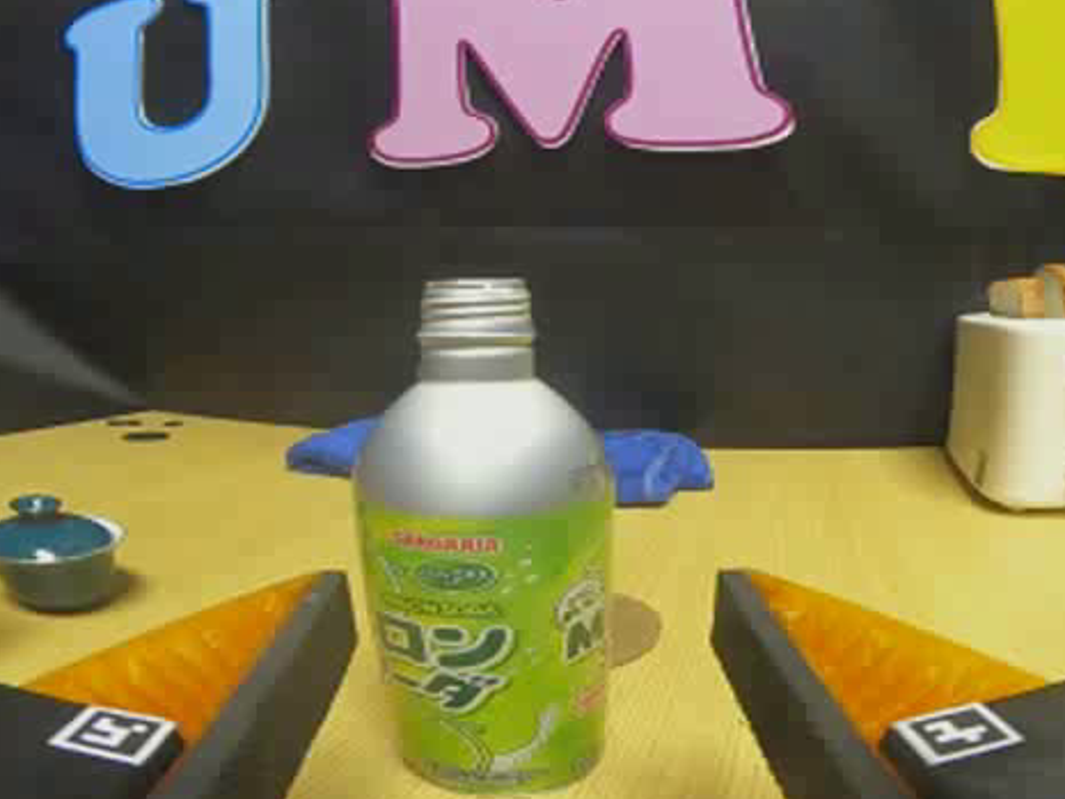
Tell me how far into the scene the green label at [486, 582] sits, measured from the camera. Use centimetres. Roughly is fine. 18 cm
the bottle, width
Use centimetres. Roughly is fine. 7 cm
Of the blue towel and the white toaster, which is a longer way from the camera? The blue towel
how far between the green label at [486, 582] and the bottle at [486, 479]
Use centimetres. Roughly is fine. 3 cm
